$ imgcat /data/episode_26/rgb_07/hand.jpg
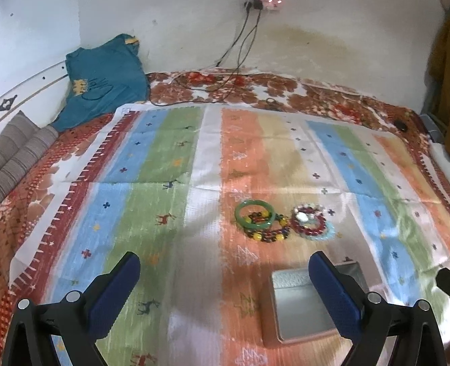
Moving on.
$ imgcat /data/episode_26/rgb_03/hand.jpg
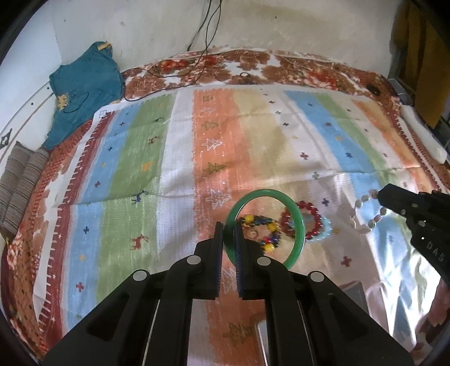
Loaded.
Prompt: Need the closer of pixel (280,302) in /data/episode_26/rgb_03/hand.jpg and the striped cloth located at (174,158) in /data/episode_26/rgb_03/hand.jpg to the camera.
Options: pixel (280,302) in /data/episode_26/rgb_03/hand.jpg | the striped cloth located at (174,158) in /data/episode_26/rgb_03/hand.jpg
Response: pixel (280,302) in /data/episode_26/rgb_03/hand.jpg

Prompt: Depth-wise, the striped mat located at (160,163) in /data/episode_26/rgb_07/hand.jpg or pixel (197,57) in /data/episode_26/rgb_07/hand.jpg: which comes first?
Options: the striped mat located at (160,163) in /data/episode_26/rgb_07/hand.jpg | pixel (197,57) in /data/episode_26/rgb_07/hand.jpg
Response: the striped mat located at (160,163) in /data/episode_26/rgb_07/hand.jpg

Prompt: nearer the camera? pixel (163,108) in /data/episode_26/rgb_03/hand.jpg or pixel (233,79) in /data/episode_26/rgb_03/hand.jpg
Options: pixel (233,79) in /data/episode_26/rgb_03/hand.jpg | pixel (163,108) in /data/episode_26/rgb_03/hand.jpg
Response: pixel (163,108) in /data/episode_26/rgb_03/hand.jpg

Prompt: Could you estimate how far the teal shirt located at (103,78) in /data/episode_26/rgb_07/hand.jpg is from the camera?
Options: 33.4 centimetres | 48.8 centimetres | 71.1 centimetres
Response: 71.1 centimetres

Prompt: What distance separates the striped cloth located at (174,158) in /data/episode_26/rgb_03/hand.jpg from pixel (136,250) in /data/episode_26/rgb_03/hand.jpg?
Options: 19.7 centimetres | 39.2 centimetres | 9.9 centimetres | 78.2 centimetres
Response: 19.7 centimetres

